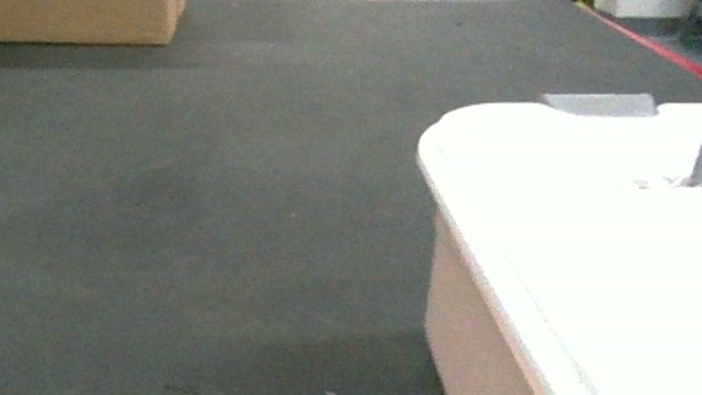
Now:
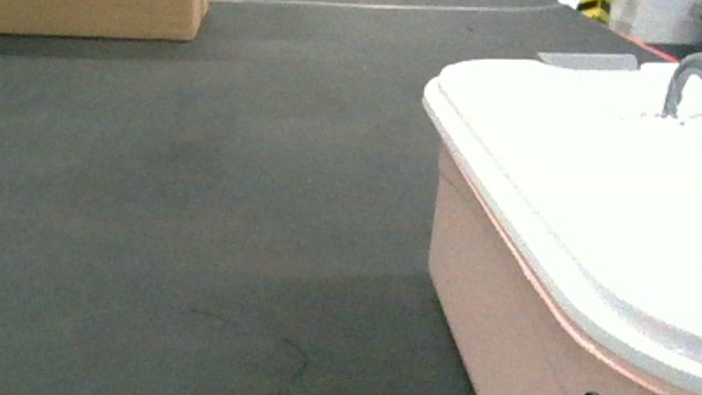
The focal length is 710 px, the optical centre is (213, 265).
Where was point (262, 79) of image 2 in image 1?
[242, 90]
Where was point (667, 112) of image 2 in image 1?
[697, 180]
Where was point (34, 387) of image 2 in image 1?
out of view
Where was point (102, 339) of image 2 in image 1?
out of view
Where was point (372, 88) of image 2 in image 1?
[358, 97]
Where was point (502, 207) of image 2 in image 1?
[513, 322]
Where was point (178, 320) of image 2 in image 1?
out of view
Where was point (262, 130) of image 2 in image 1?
[242, 152]
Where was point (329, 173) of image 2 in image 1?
[314, 205]
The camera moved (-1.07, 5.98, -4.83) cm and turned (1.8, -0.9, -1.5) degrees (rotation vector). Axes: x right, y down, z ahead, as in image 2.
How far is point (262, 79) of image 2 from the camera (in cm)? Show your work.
In image 1: (242, 90)
Lens distortion: small
Corrected for the turn = (242, 90) rotated by (-1.8, 0.9, 1.5) degrees = (257, 114)
Shift in y = 114 - 79 = 35 px
Pixels from centre = 114 - 265 = -151 px
Depth = (focal length * move down - pixels from centre * move ahead) / shift = (710 * 5.98 - (-151) * (-4.83)) / 35 = (4245.8 - 729.33) / 35 = 3516.47 / 35 = 100.5 cm
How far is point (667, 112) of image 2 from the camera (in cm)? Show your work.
In image 1: (697, 180)
Lens distortion: small
Corrected for the turn = (697, 180) rotated by (-1.8, 0.9, 1.5) degrees = (714, 215)
Shift in y = 215 - 112 = 103 px
Pixels from centre = 215 - 265 = -50 px
Depth = (focal length * move down - pixels from centre * move ahead) / shift = (710 * 5.98 - (-50) * (-4.83)) / 103 = (4245.8 - 241.5) / 103 = 4004.3 / 103 = 38.9 cm
